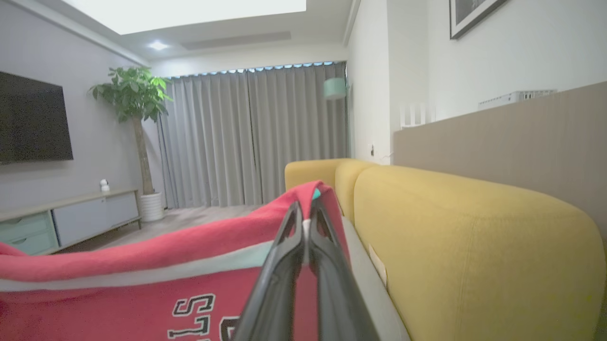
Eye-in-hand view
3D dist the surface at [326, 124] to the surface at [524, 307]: 3431 mm
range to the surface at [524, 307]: 397 mm
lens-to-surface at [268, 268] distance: 69 mm
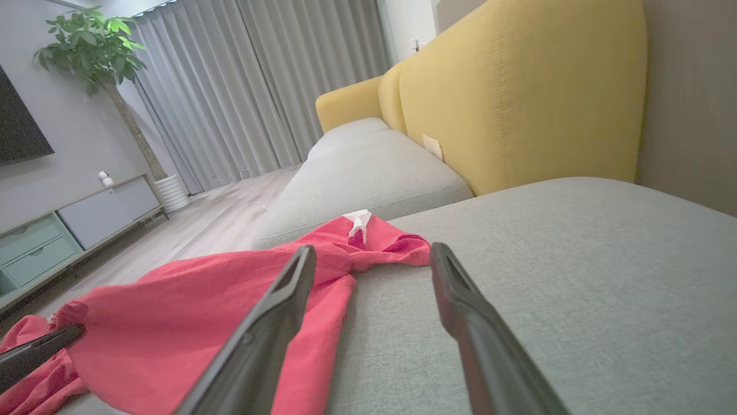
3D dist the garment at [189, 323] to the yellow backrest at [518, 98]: 583 mm
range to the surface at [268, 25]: 3144 mm
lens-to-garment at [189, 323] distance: 228 mm
